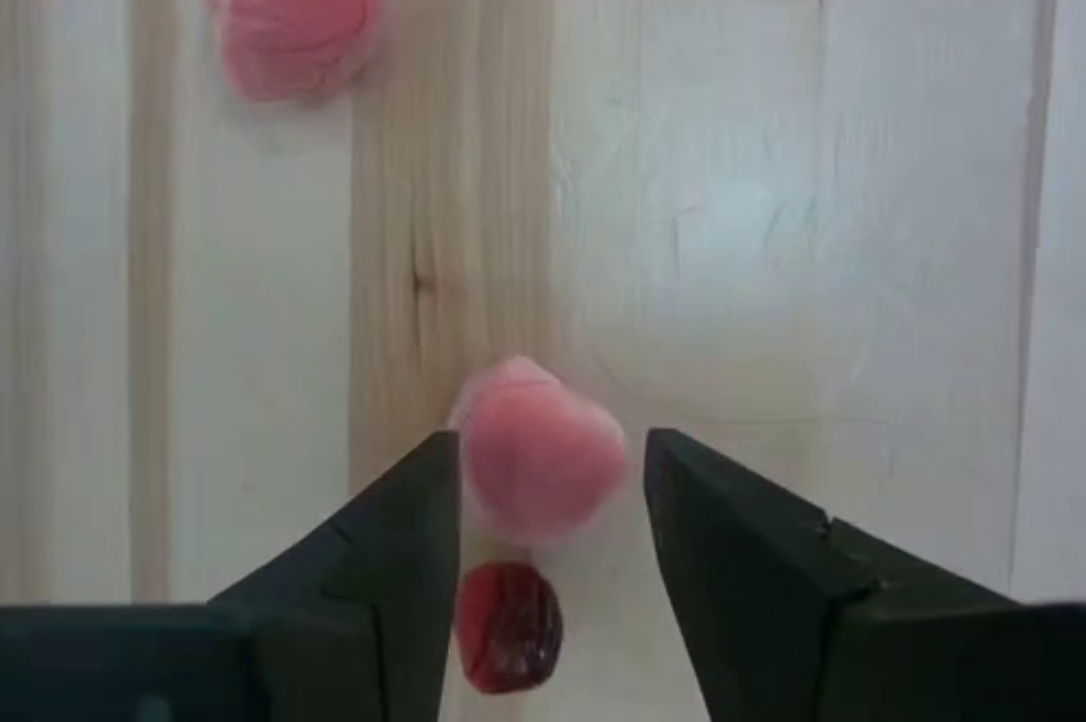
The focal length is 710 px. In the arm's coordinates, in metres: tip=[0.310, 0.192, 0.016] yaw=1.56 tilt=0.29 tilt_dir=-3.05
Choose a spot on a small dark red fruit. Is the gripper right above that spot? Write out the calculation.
Small dark red fruit: pixel (508, 601)
Going straight down, the gripper lands at: (550, 432)
Gap right in the picture ≈ -0.007 m
Gap up in the picture ≈ -0.031 m
Picture right, in the arm's axes = (cos(yaw), sin(yaw)) = (cos(1.56), sin(1.56)) = (0.011, 1.000)
Picture up, in the arm's axes = (-sin(yaw), cos(yaw)) = (-1.000, 0.011)
Move = gap right × picture right + gap up × picture up = -0.007 × (0.011, 1.000) + (-0.031) × (-1.000, 0.011) = (0.031, -0.007) m
Target = tip + move = (0.310, 0.192) + (0.031, -0.007) = (0.341, 0.185) m
Distance to move = √(0.031² + (-0.007)²) = 0.032 m
Lined up (within 0.02 m)? 0.032 ≥ 0.02, so no
